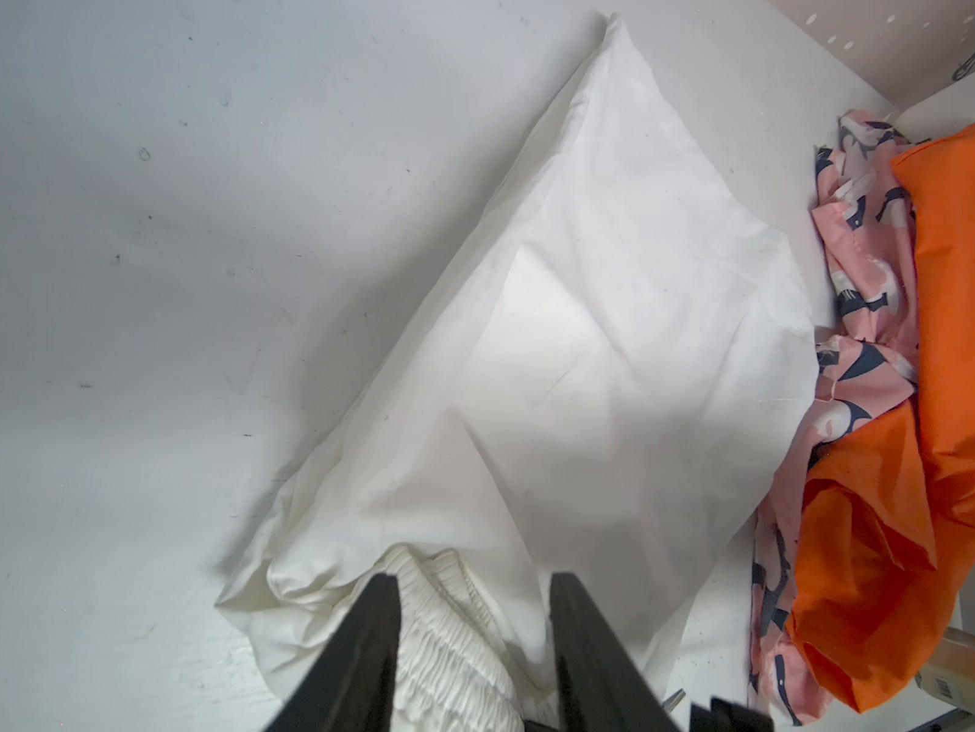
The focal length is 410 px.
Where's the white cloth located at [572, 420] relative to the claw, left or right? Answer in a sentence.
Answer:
I'm going with right.
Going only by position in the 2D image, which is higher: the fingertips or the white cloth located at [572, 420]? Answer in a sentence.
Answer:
In the 2D image, the white cloth located at [572, 420] appears higher than the fingertips.
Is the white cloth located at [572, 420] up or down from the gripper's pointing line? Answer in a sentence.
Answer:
You'd move down.
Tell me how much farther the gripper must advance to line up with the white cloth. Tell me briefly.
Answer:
Estimated 16.5cm.
